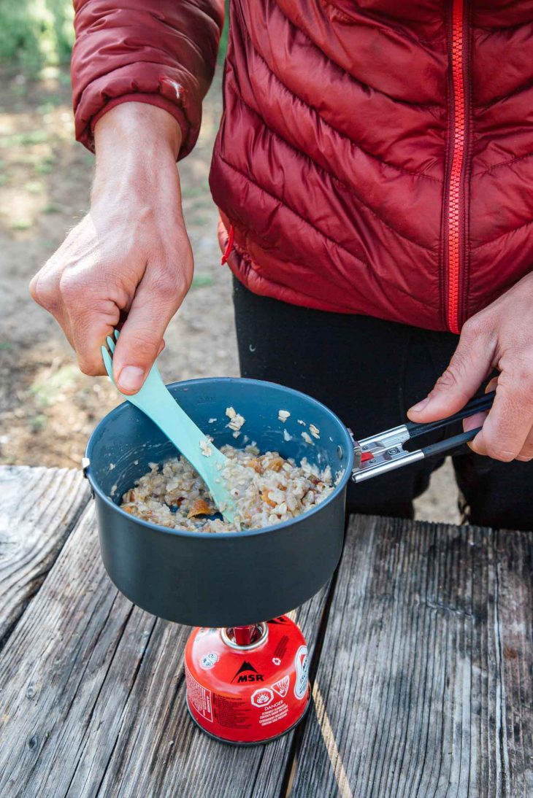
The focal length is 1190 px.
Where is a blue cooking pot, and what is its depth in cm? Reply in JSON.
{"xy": [221, 555], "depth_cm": 70.8}
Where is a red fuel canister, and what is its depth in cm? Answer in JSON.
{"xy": [247, 680], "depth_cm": 81.6}
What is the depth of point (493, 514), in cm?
102.5
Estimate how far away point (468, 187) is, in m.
0.83
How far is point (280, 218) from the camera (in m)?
0.90
